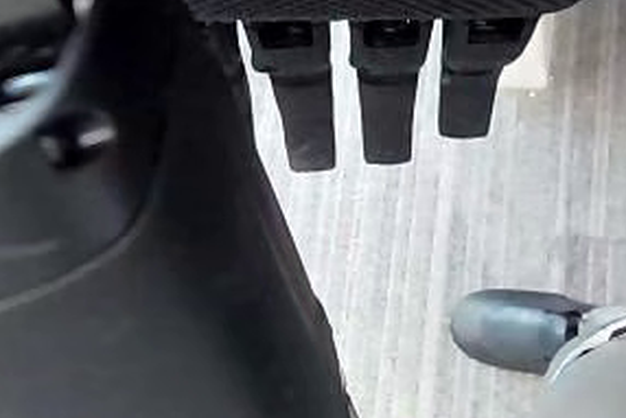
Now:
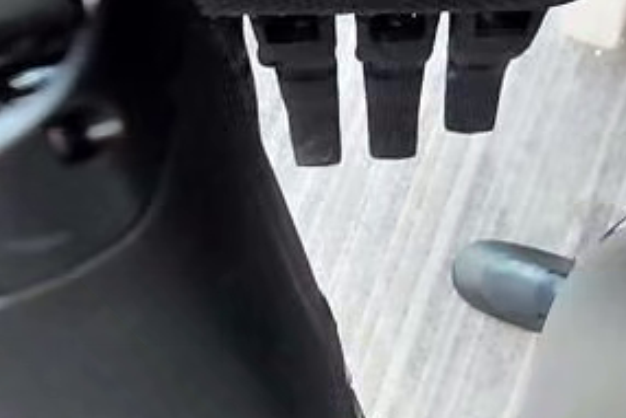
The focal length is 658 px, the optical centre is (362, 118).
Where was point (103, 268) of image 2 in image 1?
on the gripper
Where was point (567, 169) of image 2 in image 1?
[535, 210]
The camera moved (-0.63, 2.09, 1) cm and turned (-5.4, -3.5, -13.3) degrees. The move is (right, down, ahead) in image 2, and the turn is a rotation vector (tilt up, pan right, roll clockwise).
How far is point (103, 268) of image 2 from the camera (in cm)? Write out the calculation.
Same point in image 1: it moves with the camera, so can't triangulate
Estimated depth ≈ 5.8 cm
